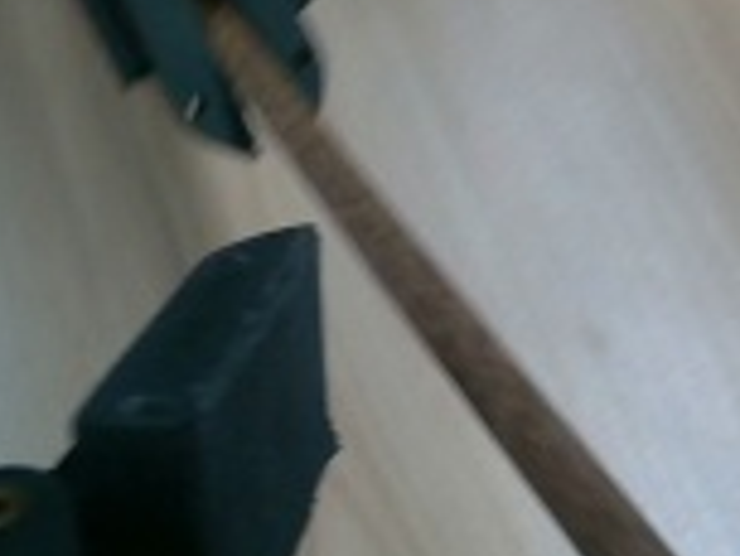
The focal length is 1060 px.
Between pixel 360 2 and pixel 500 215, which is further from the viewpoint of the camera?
pixel 360 2

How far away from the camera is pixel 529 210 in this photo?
25.0cm

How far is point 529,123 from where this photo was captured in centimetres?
25.9

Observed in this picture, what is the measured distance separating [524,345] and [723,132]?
0.08 m

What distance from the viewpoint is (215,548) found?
7.3 cm

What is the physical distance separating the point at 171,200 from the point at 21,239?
0.03 metres

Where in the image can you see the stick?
(476,365)

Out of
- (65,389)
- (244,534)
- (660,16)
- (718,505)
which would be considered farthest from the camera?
(660,16)

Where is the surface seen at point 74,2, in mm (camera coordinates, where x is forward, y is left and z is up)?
(281, 74, 71)

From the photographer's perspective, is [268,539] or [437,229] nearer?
[268,539]

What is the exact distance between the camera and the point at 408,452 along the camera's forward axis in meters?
0.23

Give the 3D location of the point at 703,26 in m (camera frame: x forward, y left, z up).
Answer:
(0.266, -0.088, 0.067)

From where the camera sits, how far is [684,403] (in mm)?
230

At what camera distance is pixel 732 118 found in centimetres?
25.6

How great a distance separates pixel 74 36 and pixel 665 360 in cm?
16.8

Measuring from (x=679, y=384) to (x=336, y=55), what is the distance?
0.12m

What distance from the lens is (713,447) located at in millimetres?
226

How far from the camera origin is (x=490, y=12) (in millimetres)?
272
